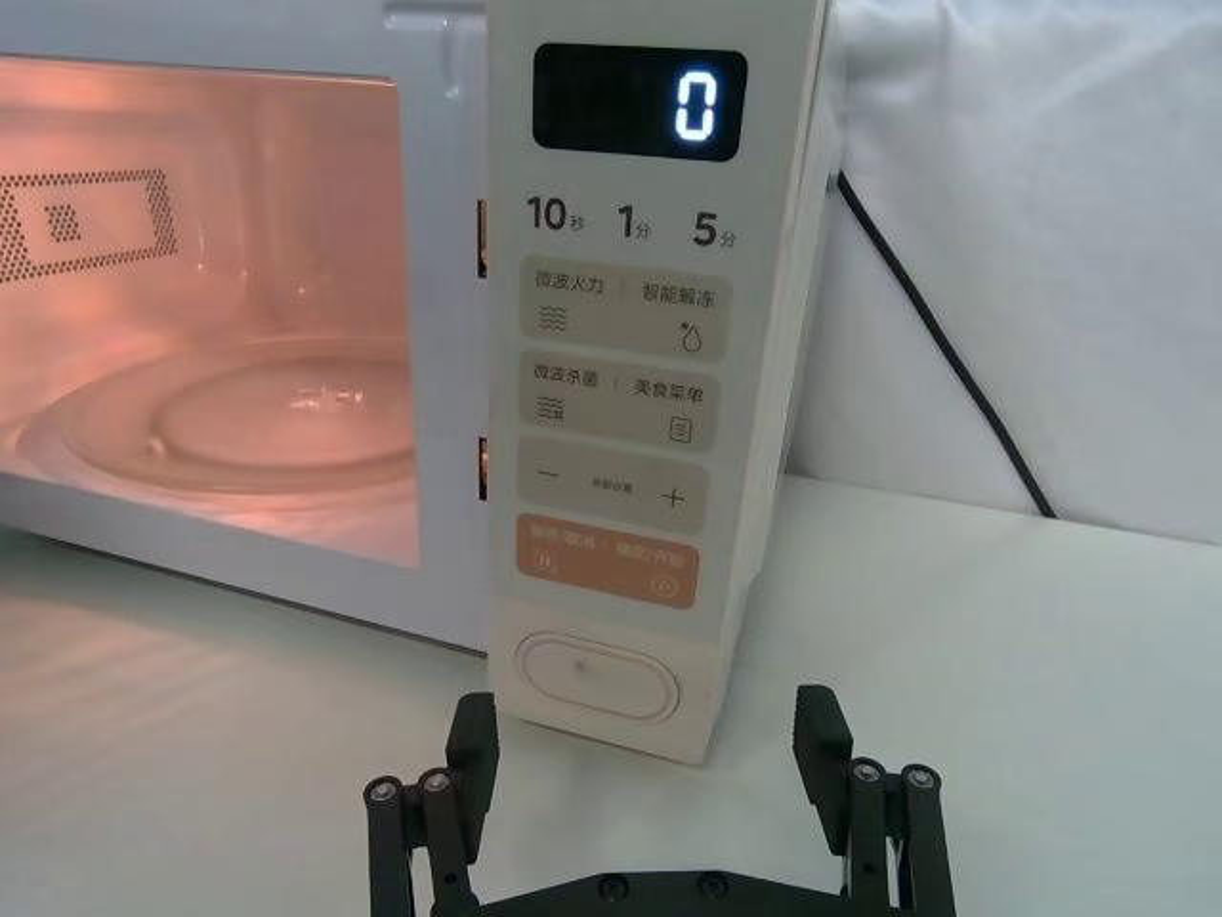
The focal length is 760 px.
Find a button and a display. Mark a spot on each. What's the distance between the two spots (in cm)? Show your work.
Button: at (594, 677), depth ≈ 25.2 cm
Display: at (640, 100), depth ≈ 17.9 cm
Difference in the image plane ≈ 15.9 cm
Depth difference = 25.2 - 17.9 = 7.3 cm
Distance = √(difference in the image plane² + depth difference²) = √(15.9² + 7.3²) = 17.5 cm
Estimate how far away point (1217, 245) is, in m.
0.382
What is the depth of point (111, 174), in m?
0.444
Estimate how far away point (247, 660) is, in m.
0.309
